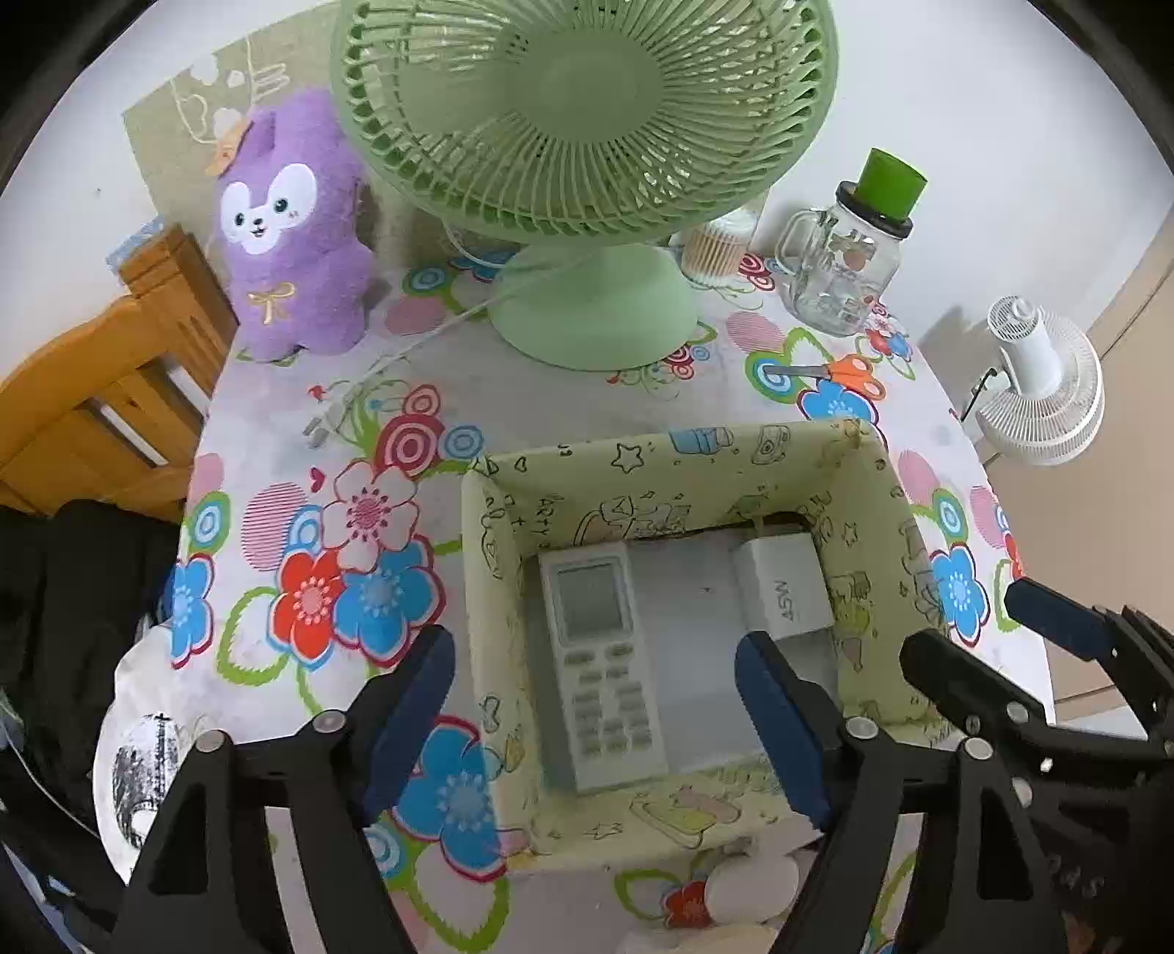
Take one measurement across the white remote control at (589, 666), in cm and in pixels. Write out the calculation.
Real size: about 4.3 cm
Edge pixels: (558, 672), (648, 657)
Size in pixels = sqrt((648 - 558)^2 + (672 - 657)^2) = 91 px
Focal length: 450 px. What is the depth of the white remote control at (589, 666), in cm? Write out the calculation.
Distance from the camera = focal length * real size / size in pixels = 450 * 4.3 / 91 = 21.3 cm
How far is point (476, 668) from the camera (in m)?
0.138
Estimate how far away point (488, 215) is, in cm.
18.3
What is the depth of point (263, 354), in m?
0.291
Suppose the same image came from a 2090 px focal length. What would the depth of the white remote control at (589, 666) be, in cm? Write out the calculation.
Distance from the camera = focal length * real size / size in pixels = 2090 * 4.3 / 91 = 98.8 cm
